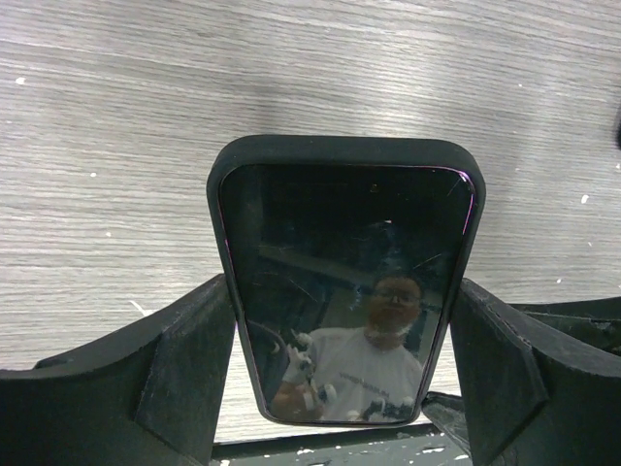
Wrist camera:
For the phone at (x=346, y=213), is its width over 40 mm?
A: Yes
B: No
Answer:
A: Yes
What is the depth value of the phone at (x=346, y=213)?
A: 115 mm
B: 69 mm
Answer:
A: 115 mm
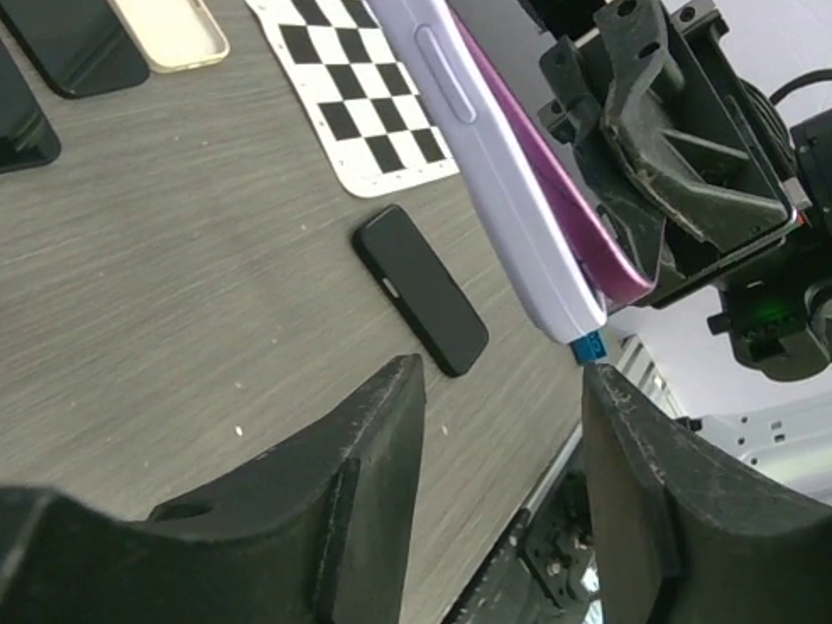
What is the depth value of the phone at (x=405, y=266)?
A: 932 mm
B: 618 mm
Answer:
B: 618 mm
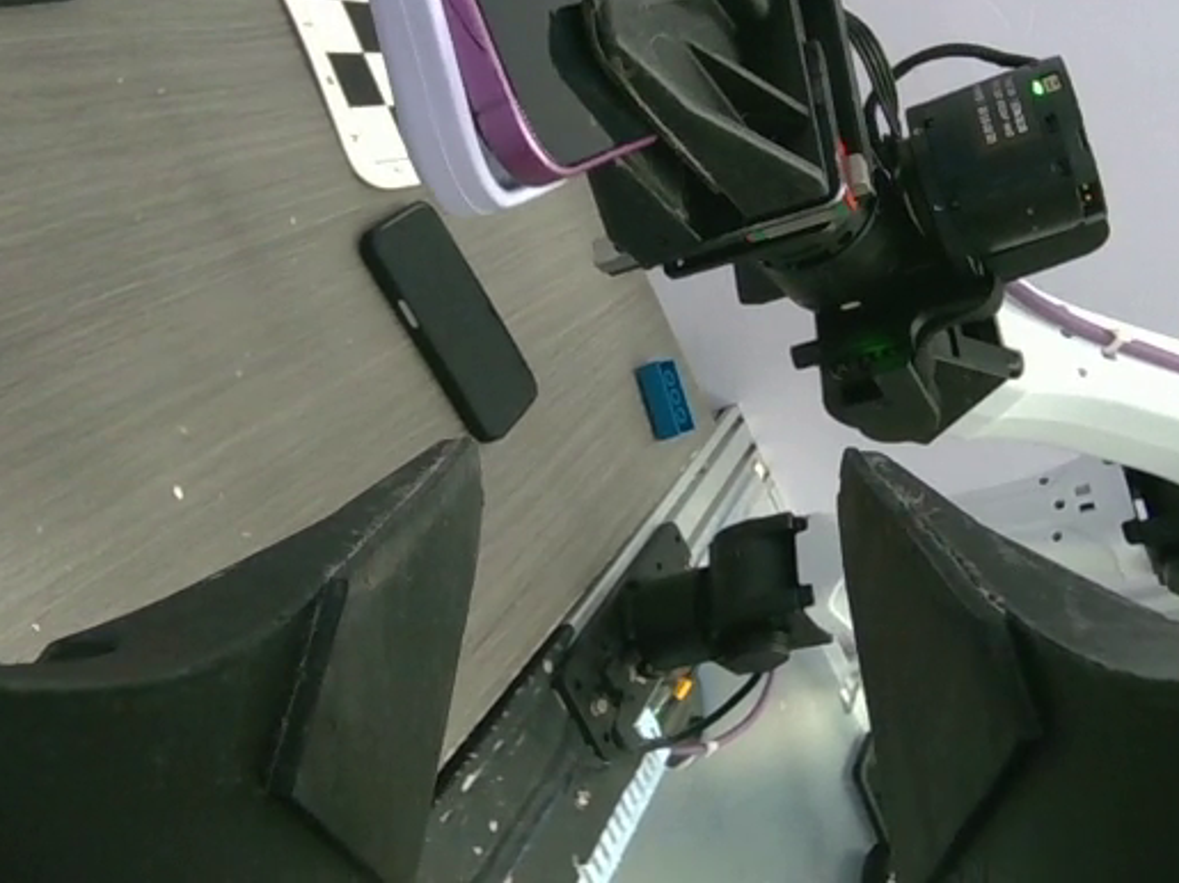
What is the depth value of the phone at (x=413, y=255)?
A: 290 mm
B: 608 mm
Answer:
B: 608 mm
